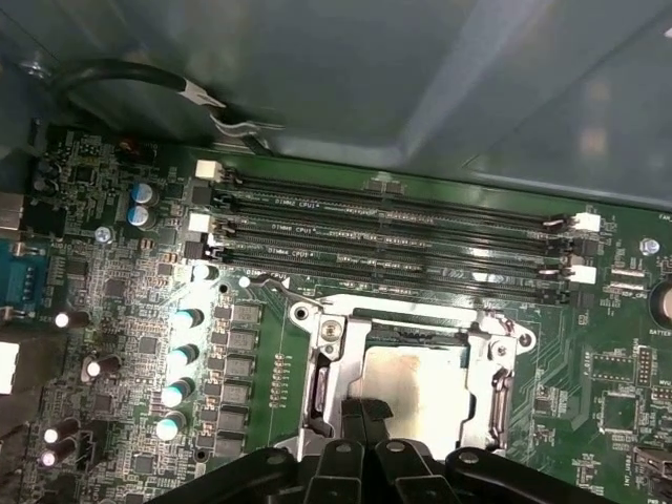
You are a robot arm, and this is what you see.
Prompt: Does the cpu cover at pixel column 327, row 379 lie farther from the camera than the point at column 198, row 37?
Response: Yes.

Prompt: Work out which of the point at column 349, row 84 and the point at column 627, row 263 is closer to the camera.
Response: The point at column 349, row 84.

Prompt: closer one? the point at column 372, row 309 / the point at column 659, row 148
Response: The point at column 659, row 148.

Prompt: In this picture, how far from the camera is the point at column 66, row 386 (inches)?
Response: Approx. 6.4 inches.

Prompt: What depth would a depth sensor at the camera report for the point at column 354, row 278 (inches)?
Response: Approx. 6.7 inches.

Prompt: In the actual world, the cpu cover at pixel column 327, row 379 is how far from the point at column 198, row 37 (inches)?
Response: Approx. 4.8 inches.

